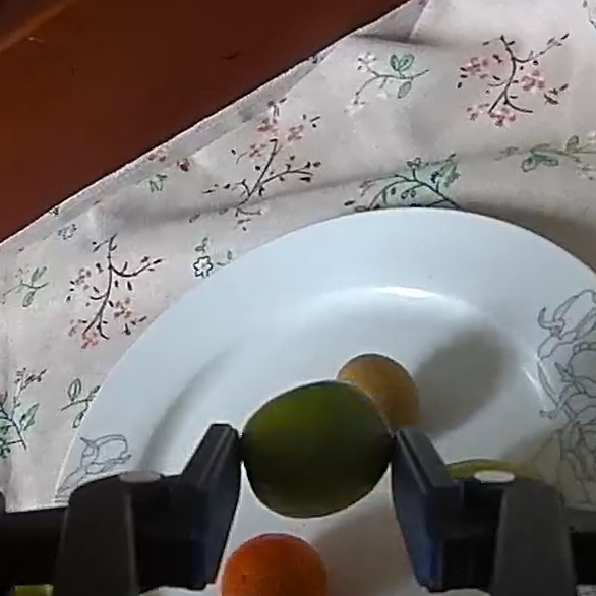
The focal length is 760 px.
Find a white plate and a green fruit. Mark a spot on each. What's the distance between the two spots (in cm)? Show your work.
White plate: at (527, 364), depth ≈ 22.0 cm
Green fruit: at (318, 442), depth ≈ 13.8 cm
Gap across the image ≈ 6.4 cm
Depth gap = 22.0 - 13.8 = 8.2 cm
Distance = √(gap across the image² + depth gap²) = √(6.4² + 8.2²) = 10.4 cm
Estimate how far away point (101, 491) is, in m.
0.092
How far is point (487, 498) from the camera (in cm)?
9.8
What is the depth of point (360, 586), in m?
0.200
